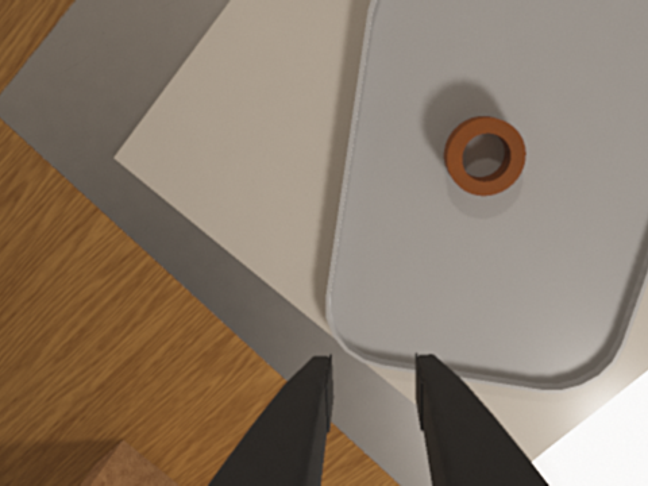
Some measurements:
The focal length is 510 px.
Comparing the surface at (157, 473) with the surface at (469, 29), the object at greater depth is the surface at (157, 473).
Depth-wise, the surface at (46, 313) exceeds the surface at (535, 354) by 41.8 inches.
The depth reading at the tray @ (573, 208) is 13.8 inches.
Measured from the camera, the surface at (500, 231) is 14.2 inches away.
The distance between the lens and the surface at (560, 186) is 13.6 inches.
